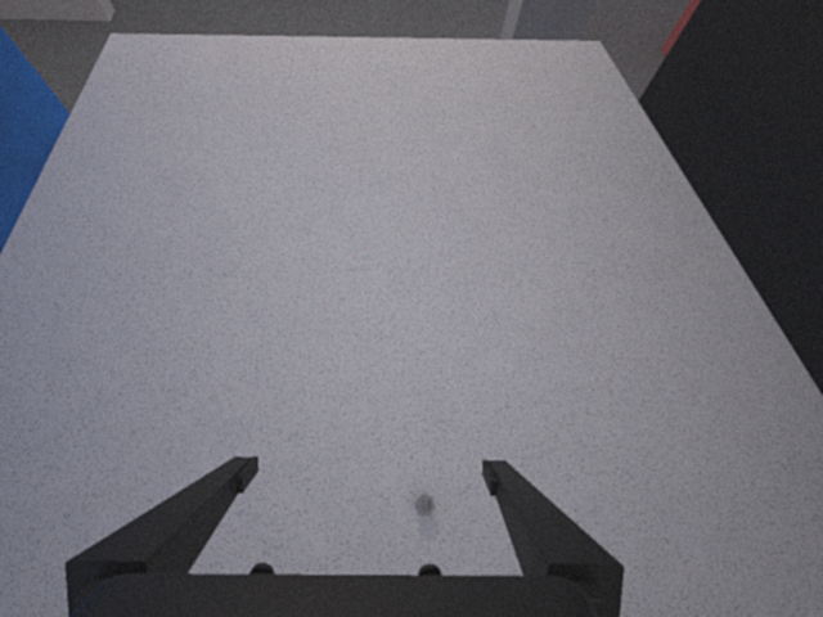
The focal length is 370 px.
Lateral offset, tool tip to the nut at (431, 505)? right by 3.2 centimetres
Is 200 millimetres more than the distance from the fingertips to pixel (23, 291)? no
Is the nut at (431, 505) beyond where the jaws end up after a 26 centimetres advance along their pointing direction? no
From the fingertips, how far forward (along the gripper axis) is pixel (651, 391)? about 17.9 centimetres
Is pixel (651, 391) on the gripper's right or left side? right
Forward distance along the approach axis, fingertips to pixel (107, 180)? about 28.4 centimetres
